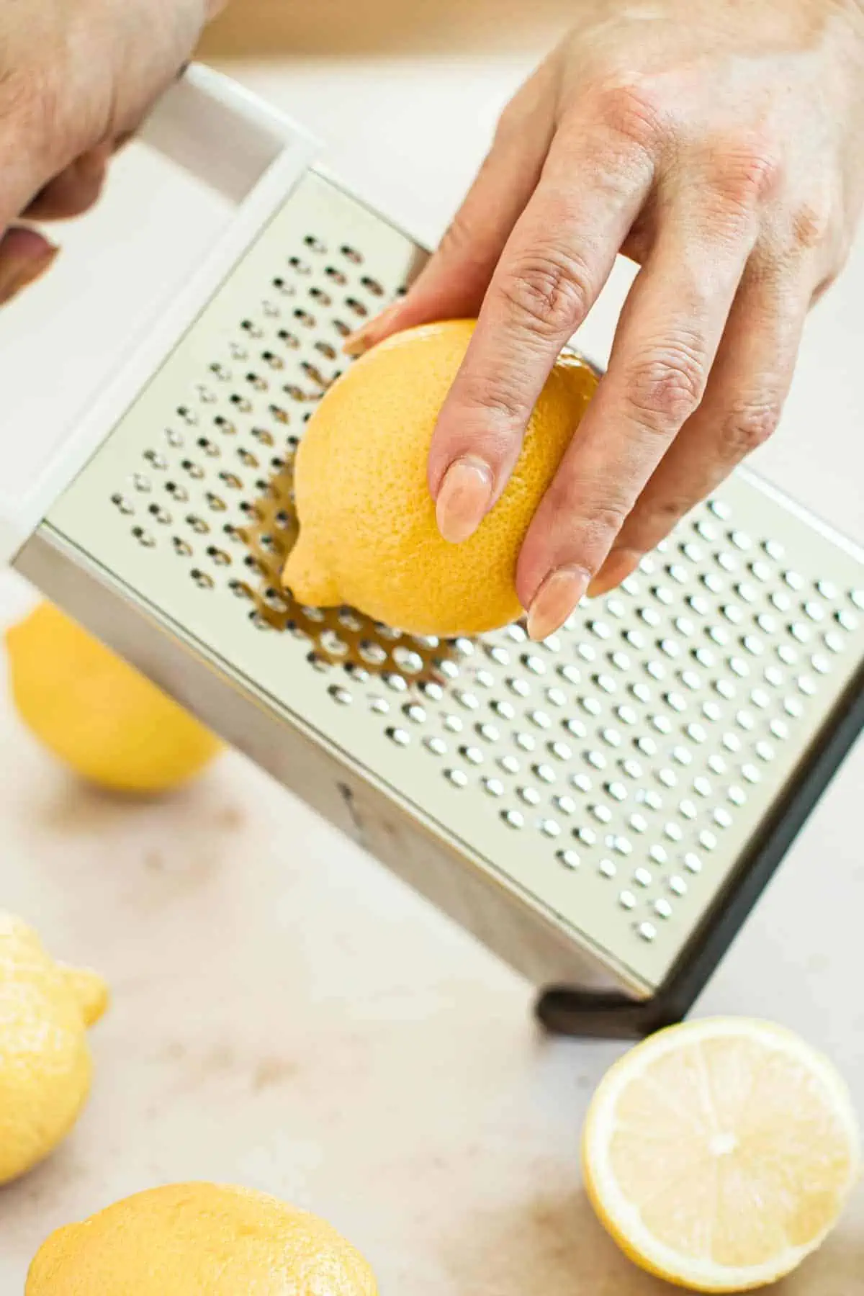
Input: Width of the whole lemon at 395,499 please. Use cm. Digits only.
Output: 6.2
